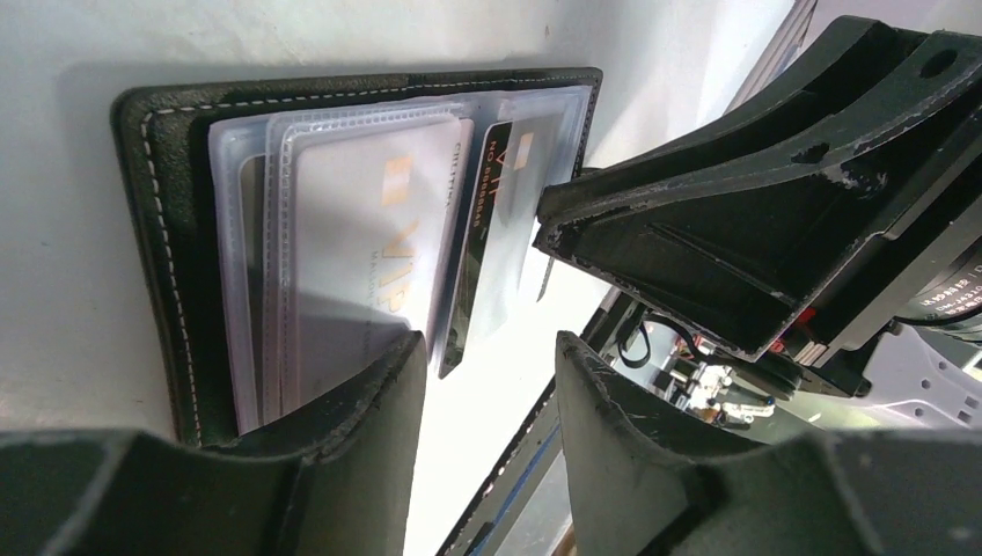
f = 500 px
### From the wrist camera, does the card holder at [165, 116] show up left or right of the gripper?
left

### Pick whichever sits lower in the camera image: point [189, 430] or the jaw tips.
point [189, 430]

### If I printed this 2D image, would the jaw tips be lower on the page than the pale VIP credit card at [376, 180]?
yes

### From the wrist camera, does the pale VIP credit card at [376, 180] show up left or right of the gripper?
left

